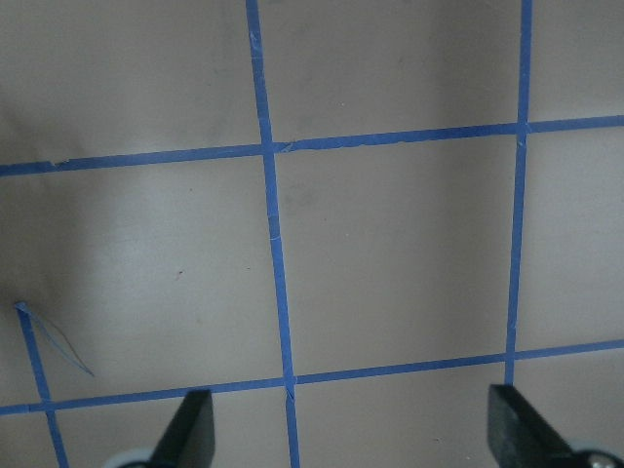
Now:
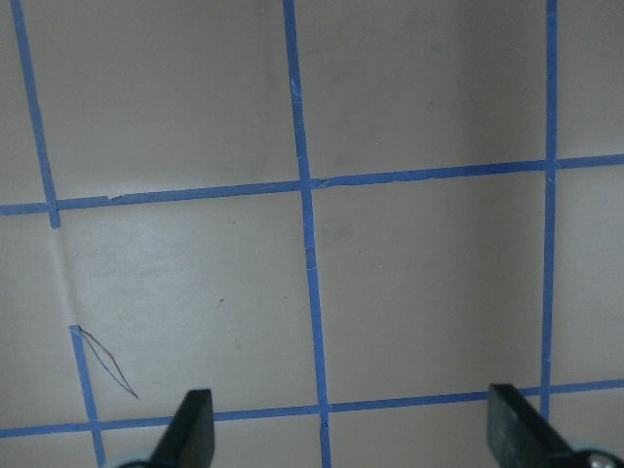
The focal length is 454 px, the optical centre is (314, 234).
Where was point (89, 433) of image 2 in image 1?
[42, 413]
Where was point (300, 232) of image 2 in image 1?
[263, 200]
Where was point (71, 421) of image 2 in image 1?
[23, 402]
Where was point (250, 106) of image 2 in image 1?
[205, 62]
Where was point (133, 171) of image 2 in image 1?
[77, 133]
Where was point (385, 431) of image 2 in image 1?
[352, 401]
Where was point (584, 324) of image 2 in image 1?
[550, 290]
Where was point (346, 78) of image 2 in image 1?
[310, 32]
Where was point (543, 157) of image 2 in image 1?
[515, 120]
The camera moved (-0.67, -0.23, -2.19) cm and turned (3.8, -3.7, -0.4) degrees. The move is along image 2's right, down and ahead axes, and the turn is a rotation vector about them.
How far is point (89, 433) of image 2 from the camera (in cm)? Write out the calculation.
Same point in image 1: (42, 413)
Lens distortion: small
With the camera's turn undone = (42, 413) rotated by (-3.8, 3.7, 0.4) degrees = (72, 440)
Disparity in x = 72 - 89 = -17 px
Pixels from centre = 72 - 314 = -242 px
Depth = (focal length * move right - pixels from centre * move ahead) / disparity = (454 * (-0.67) - (-242) * (-2.19)) / (-17) = (-304.18 - 529.98) / (-17) = -834.16 / (-17) = 49.1 cm
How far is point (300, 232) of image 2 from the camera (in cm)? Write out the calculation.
Same point in image 1: (263, 200)
Lens distortion: small
With the camera's turn undone = (263, 200) rotated by (-3.8, 3.7, 0.4) degrees = (293, 230)
Disparity in x = 293 - 300 = -7 px, too small to triangulate
Depth by eye: about 44.7 cm
